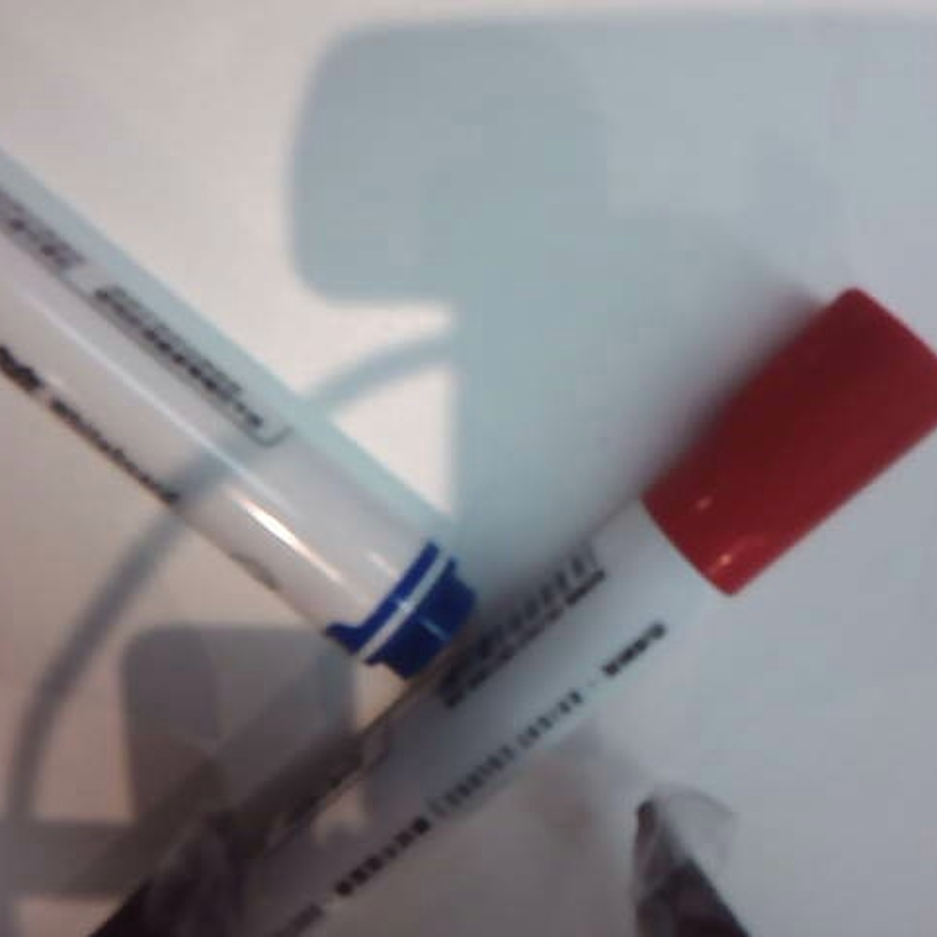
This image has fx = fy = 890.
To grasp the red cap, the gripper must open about 16 mm.
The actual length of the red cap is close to 31 mm.
